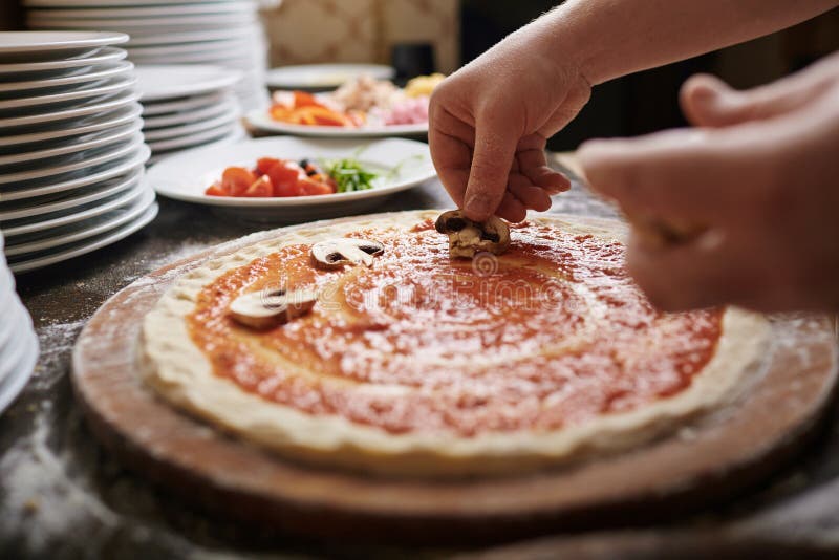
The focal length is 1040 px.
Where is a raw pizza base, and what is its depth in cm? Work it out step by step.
Position in the image: (437, 447)
Endpoints: (144, 368), (736, 394)
Apparent span = sqrt((736 - 144)**2 + (394 - 368)**2) = 593 px
Real span ~ 28.2 cm
Depth = focal length * real span / apparent span = 1040 * 28.2 / 593 = 49.5 cm
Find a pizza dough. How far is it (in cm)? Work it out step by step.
Position in the image: (448, 373)
Endpoints: (138, 352), (757, 358)
Apparent span = sqrt((757 - 138)**2 + (358 - 352)**2) = 619 px
Real span ~ 31.9 cm
Depth = focal length * real span / apparent span = 1040 * 31.9 / 619 = 53.6 cm
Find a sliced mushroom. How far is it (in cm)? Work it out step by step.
Position in the image: (272, 307)
Endpoints: (230, 313), (317, 300)
Apparent span = sqrt((317 - 230)**2 + (313 - 300)**2) = 88 px
Real span ~ 5.0 cm
Depth = focal length * real span / apparent span = 1040 * 5.0 / 88 = 59.1 cm
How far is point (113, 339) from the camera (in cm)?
57.6
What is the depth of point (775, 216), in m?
0.428
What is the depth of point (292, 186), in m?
0.837
